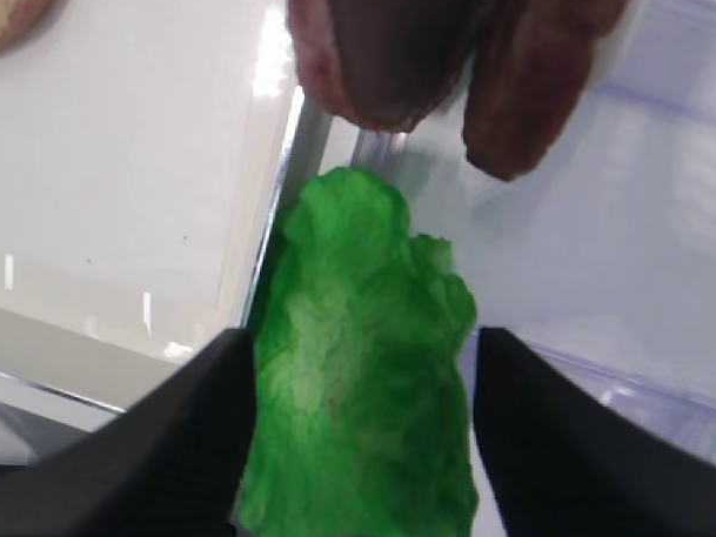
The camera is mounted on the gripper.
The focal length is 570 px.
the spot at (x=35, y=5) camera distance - 18.1 cm
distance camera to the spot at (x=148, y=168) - 20.6 cm
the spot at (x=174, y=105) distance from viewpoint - 19.7 cm
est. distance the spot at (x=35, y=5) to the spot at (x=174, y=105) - 5.0 cm
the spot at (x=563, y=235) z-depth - 19.8 cm
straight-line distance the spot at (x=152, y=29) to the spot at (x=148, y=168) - 4.7 cm
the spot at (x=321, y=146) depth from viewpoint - 19.7 cm
